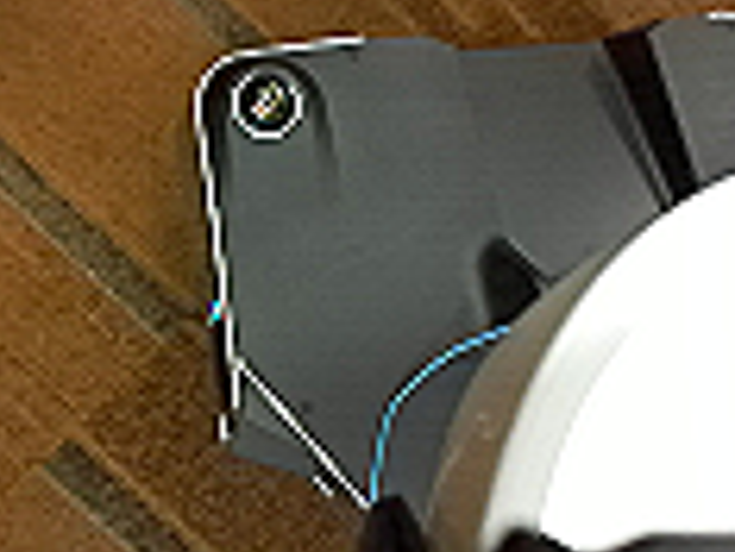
hey which is further back, the spot at pixel [97, 291] or the spot at pixel [210, 185] the spot at pixel [97, 291]
Need to know the nearer one: the spot at pixel [47, 473] or the spot at pixel [581, 297]. the spot at pixel [581, 297]
Say the depth of the spot at pixel [72, 254]. I need it in cm. Roughly is fine. approx. 65 centimeters
